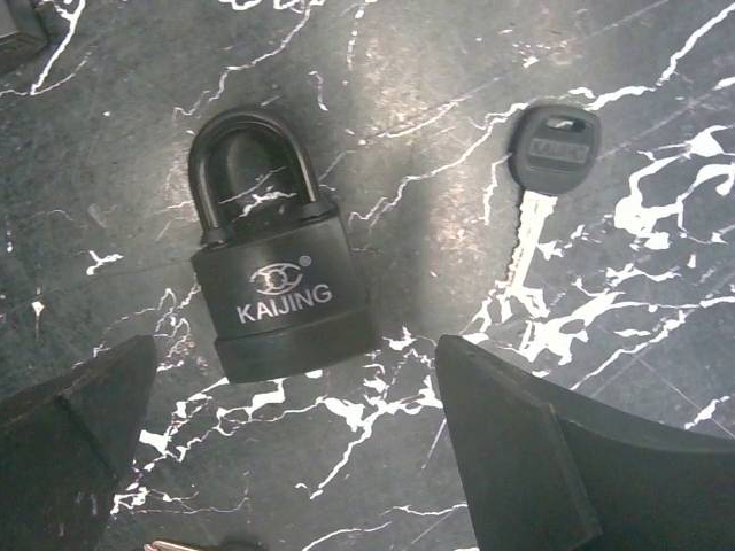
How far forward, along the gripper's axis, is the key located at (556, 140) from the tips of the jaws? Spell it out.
six centimetres
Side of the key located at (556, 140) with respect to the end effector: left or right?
right
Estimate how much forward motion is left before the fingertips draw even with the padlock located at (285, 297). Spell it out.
two centimetres
